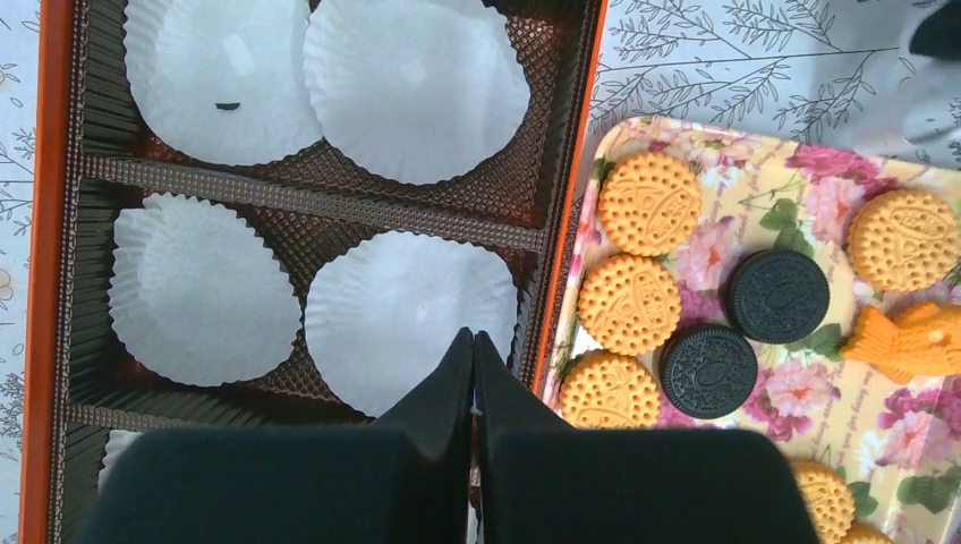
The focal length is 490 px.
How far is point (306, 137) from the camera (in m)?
0.22
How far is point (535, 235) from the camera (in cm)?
19.4
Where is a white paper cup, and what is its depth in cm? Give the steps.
Pixel: (414, 306)
Opposite edges: (312, 355), (506, 265)
Size in the image = sqrt((506 - 312)^2 + (355 - 265)^2) = 214 px
Actual size: about 10.2 cm
Distance = focal length * actual size / size in the image = 490 * 10.2 / 214 = 23.4 cm
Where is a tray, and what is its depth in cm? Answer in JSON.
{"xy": [725, 193], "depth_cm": 23.4}
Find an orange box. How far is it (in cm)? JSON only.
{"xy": [45, 227], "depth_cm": 18.6}
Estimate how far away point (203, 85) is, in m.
0.22
